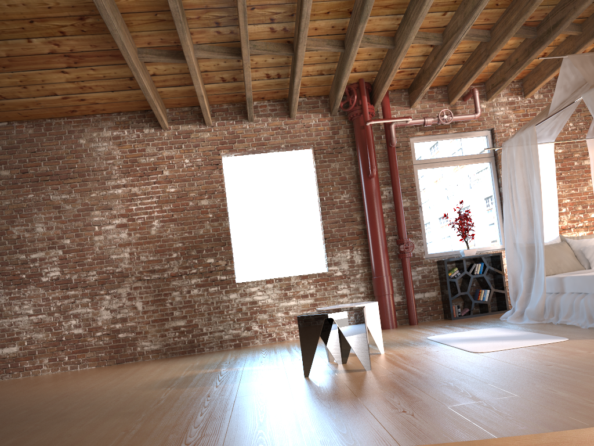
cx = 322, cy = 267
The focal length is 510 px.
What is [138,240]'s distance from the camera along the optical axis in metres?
6.91

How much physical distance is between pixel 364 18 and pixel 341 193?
266 centimetres

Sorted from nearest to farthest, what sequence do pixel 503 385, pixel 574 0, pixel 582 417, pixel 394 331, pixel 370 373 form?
pixel 582 417
pixel 503 385
pixel 370 373
pixel 574 0
pixel 394 331

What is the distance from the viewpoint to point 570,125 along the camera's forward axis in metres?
7.71

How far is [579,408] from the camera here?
2342 mm

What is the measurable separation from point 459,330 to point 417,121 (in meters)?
2.98

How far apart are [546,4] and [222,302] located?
17.3ft

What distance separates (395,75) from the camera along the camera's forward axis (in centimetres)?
692

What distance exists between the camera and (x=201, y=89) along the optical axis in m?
5.99

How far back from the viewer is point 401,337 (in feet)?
19.1

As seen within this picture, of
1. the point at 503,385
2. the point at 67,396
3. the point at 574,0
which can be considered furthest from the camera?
the point at 574,0

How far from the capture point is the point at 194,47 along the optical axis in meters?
5.52

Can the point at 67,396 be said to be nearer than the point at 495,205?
Yes

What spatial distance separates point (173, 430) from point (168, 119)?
5.24m

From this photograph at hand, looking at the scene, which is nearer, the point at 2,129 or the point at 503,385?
the point at 503,385

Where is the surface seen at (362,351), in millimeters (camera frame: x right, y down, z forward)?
(317, 655, 3981)

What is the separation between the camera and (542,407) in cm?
243

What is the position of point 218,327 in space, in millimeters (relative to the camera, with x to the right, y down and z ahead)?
(-1407, 824, 6972)

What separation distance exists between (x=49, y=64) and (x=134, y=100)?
4.06 ft

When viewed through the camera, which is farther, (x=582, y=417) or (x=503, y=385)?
(x=503, y=385)

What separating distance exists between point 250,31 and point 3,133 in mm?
3793

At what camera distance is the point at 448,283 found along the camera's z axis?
23.2 feet

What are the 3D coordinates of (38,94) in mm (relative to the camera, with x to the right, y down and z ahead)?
(-3432, -2076, 6170)
